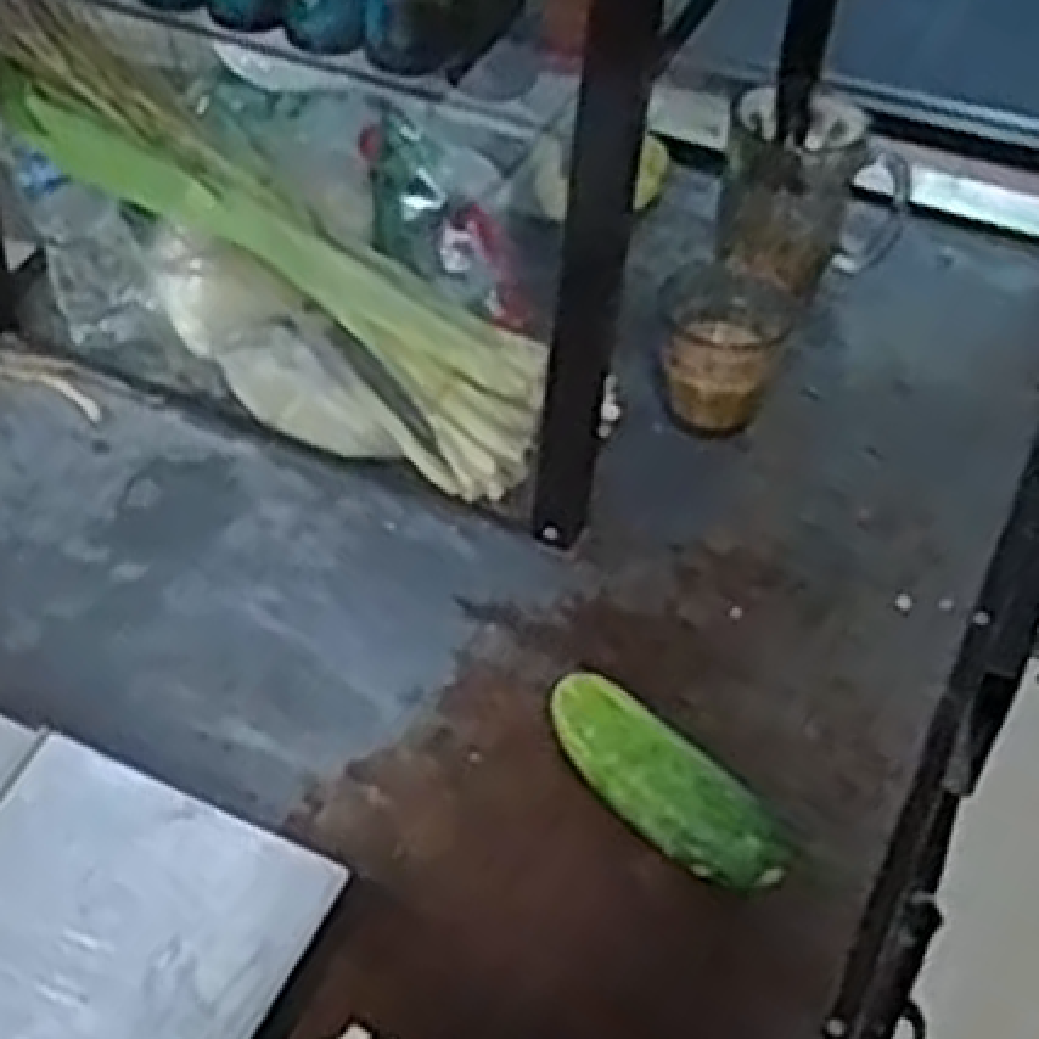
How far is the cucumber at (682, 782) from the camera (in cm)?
77.6
